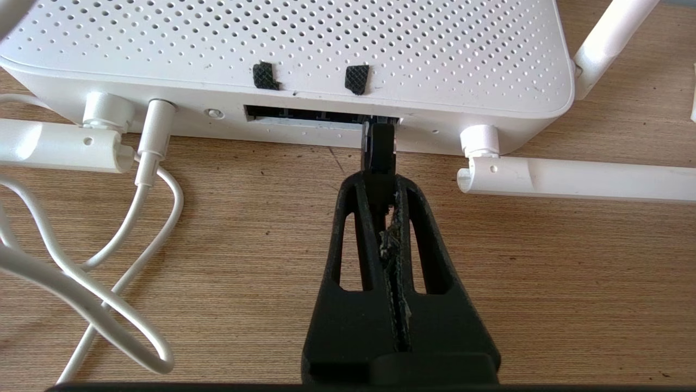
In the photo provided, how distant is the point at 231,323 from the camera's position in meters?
0.132

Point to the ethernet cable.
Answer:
(380, 145)

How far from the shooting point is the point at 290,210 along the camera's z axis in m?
0.149

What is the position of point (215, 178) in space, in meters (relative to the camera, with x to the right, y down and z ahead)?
(-0.056, -0.009, 0.150)

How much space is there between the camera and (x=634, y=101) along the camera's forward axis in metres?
0.197

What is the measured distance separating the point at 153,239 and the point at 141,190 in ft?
0.080

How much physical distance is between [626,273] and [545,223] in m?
0.042

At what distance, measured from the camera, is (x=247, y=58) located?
127 millimetres

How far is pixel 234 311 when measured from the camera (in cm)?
13.3

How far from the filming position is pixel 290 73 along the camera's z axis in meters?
0.128

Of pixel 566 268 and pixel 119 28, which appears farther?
pixel 566 268

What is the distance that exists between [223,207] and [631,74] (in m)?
0.237

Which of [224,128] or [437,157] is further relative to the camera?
[437,157]

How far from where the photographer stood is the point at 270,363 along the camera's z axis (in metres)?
0.129

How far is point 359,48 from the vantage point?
0.440 ft

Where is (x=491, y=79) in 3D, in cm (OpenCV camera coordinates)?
(5.7, -4.7, 13.9)

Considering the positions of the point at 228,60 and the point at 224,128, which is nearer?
the point at 228,60

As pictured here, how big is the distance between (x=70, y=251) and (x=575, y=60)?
228mm
